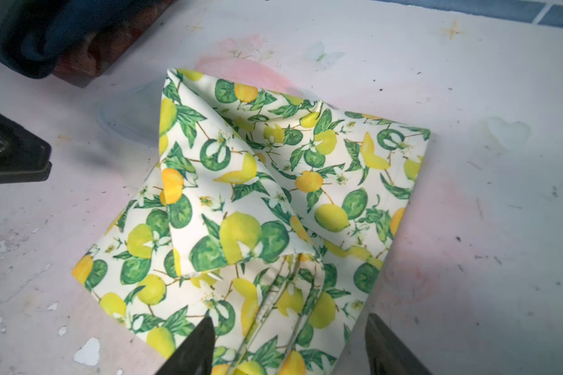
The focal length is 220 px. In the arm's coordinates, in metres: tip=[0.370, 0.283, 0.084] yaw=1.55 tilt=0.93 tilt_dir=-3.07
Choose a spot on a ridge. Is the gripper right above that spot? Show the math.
Ridge: at (247, 146)
Going straight down, the gripper lands at: (293, 321)
Gap right in the image: about -0.023 m
Gap up in the image: about 0.097 m
Image right, in the arm's axes = (cos(yaw), sin(yaw)) = (cos(1.55), sin(1.55)) = (0.021, 1.000)
Image up, in the arm's axes = (-sin(yaw), cos(yaw)) = (-1.000, 0.021)
Move = gap right * image right + gap up * image up = -0.023 * (0.021, 1.000) + 0.097 * (-1.000, 0.021) = (-0.097, -0.021) m
Goal = tip + move = (0.370, 0.283) + (-0.097, -0.021) = (0.273, 0.262) m
Length of the move = sqrt((-0.097)^2 + (-0.021)^2) = 0.099 m
Lined up (within 0.02 m)? 0.099 >= 0.02, so no
